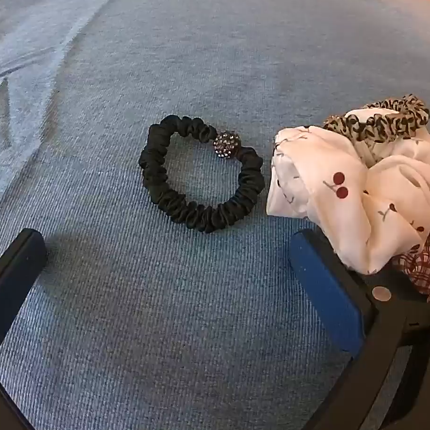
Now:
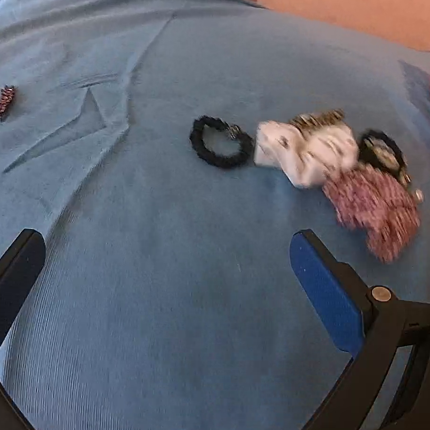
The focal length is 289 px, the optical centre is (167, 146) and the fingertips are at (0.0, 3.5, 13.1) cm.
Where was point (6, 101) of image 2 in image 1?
out of view
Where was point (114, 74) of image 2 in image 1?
[44, 51]
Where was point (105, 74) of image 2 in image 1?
[32, 52]
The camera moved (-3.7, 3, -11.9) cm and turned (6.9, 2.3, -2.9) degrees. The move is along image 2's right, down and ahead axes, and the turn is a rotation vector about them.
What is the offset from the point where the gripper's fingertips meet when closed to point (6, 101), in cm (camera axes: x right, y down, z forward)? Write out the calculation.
Match in image 1: out of view, so can't triangulate
Depth by eye ≈ 26.9 cm
Right of the camera ≈ -17.0 cm
Down from the camera ≈ -4.8 cm
Offset = (right, down, depth) − fingertips = (-17.0, -4.8, 26.9) − (0.0, 3.5, 13.1) = (-17.0, -8.3, 13.8) cm
If I closed now, would that point be between the fingertips? no
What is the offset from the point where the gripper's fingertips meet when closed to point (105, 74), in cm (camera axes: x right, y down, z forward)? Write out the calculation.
Match in image 1: (32, 52)
Lens distortion: too large to triangulate
Depth by eye ≈ 31.9 cm
Right of the camera ≈ -7.1 cm
Down from the camera ≈ -8.3 cm
Offset = (right, down, depth) − fingertips = (-7.1, -8.3, 31.9) − (0.0, 3.5, 13.1) = (-7.1, -11.8, 18.8) cm
If I closed now, would that point be between the fingertips? no
